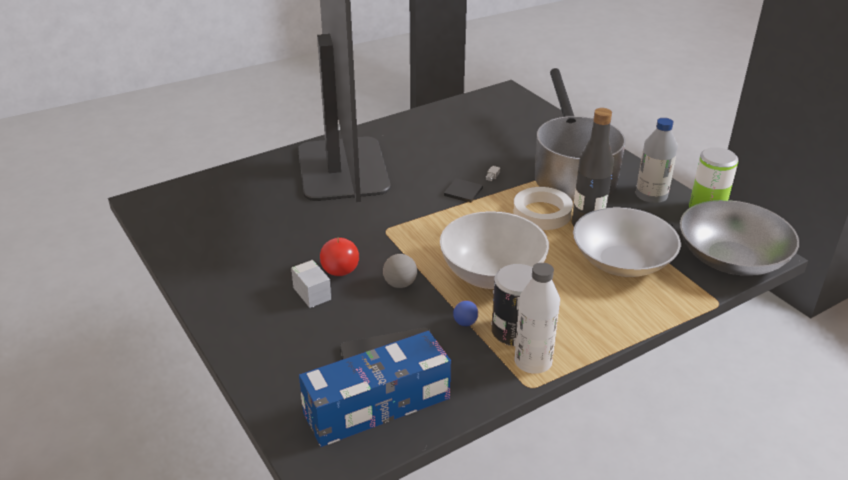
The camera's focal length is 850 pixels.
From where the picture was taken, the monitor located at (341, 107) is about 1.53 metres away.
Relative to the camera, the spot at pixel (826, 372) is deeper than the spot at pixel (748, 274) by 1.10 metres.
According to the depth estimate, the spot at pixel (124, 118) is 3.78 metres from the camera.
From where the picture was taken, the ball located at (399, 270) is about 1.39 metres away.
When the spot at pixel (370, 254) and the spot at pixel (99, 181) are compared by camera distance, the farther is the spot at pixel (99, 181).
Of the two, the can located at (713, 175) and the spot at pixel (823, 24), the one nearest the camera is the can located at (713, 175).
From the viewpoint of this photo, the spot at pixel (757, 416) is 2.38 metres away.
